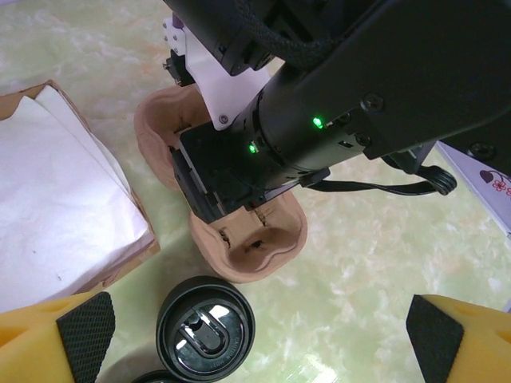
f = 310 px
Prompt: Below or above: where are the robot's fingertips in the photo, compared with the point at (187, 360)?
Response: above

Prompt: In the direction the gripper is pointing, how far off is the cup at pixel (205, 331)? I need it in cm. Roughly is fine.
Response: 11cm

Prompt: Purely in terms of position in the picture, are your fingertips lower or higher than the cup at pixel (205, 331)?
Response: higher

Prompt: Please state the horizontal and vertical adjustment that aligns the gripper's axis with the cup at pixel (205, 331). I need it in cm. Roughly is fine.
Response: 5cm to the left, 16cm down

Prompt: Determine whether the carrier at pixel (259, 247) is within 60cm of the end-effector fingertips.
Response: yes

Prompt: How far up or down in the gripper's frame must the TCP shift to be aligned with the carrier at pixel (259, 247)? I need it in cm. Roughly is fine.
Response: 14cm down

